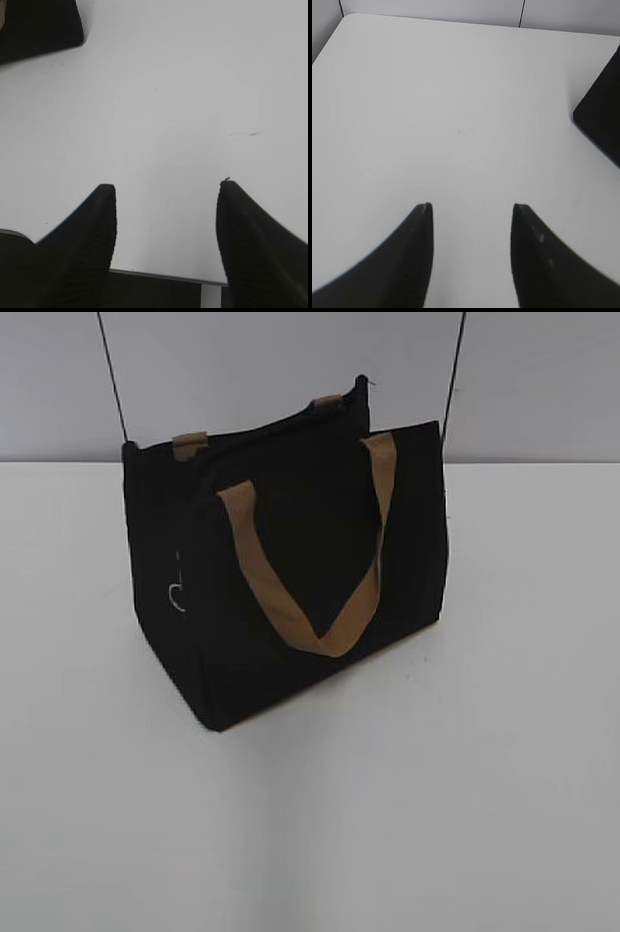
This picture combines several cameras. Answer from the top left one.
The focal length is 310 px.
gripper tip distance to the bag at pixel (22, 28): 38.7 cm
